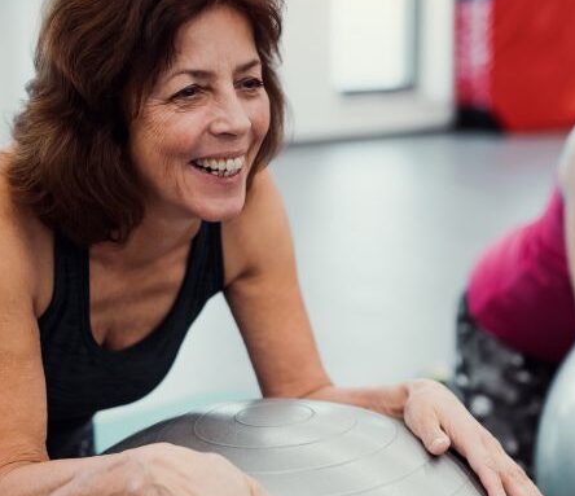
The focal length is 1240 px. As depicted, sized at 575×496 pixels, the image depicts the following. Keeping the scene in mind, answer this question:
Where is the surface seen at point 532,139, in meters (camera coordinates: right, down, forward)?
(1.44, -0.64, 7.26)

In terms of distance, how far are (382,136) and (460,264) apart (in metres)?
3.32

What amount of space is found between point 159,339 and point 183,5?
0.41 m

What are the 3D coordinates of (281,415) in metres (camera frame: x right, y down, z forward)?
(-0.01, 0.17, 1.25)

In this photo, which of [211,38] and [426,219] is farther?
[426,219]

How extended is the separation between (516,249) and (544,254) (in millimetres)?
92

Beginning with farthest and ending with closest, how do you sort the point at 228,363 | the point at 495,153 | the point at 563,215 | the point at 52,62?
1. the point at 495,153
2. the point at 228,363
3. the point at 563,215
4. the point at 52,62

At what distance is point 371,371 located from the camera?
3.11 m

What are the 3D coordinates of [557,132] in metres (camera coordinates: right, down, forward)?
(1.65, -0.70, 7.56)

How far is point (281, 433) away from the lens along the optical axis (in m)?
1.20

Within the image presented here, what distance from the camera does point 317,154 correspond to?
6.66 m

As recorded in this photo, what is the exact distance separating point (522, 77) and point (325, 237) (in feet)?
11.0

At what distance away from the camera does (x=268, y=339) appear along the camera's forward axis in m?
1.50

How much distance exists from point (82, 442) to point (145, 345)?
392 millimetres

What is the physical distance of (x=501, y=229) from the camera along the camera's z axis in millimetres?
4691

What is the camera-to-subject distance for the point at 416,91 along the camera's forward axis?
7.73m

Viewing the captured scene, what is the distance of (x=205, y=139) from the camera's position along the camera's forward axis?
1259 mm

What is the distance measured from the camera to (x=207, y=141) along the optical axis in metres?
1.26

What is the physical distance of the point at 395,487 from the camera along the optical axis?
1.12 metres

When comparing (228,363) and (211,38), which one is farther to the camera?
(228,363)

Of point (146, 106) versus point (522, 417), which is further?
point (522, 417)

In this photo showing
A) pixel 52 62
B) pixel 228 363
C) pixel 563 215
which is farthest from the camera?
pixel 228 363

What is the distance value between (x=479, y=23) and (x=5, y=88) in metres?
2.96
